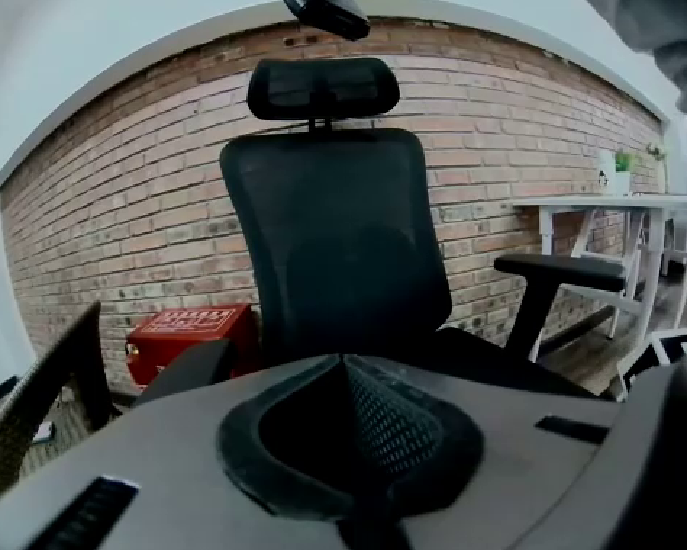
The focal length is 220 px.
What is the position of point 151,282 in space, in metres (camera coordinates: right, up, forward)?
(-0.727, -0.047, 0.672)

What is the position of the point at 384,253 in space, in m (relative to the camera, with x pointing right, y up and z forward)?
(0.099, 0.051, 0.517)

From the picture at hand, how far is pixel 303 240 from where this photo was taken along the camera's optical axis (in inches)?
18.58

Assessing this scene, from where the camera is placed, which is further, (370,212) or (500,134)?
(500,134)

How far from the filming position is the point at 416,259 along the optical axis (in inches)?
21.03

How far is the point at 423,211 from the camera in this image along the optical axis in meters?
0.55

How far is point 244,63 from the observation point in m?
0.49

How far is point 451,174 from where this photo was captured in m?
0.64

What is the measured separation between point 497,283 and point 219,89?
1.23 meters

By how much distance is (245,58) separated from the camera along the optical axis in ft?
1.59

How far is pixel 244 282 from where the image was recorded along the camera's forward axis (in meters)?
0.69

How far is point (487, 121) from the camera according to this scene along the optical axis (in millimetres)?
595

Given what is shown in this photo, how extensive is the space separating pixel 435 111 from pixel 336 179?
0.46m

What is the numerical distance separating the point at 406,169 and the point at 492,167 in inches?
15.22

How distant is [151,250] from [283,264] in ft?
1.98

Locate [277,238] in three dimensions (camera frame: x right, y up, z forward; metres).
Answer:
(-0.143, 0.077, 0.457)

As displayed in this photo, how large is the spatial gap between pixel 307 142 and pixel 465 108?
1.917 ft

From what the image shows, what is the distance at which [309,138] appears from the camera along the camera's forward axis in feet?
1.62

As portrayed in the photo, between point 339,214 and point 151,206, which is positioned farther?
point 151,206

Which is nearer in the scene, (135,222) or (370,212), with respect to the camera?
(370,212)

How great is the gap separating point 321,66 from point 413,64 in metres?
0.38
